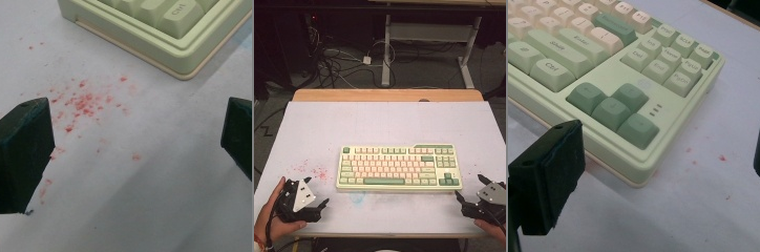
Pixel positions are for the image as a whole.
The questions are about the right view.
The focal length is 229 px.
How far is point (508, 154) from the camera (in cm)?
12.9
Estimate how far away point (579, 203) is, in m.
0.123
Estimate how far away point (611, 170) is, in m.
0.135
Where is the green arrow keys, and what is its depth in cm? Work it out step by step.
Location: (613, 109)
Edges: (600, 103), (620, 123)
Apparent span = √((620 - 600)² + (123 - 103)²) = 28 px
Real span ≈ 1.7 cm
Distance from the camera = focal length × real span / apparent span = 229 × 1.7 / 28 = 13.9 cm
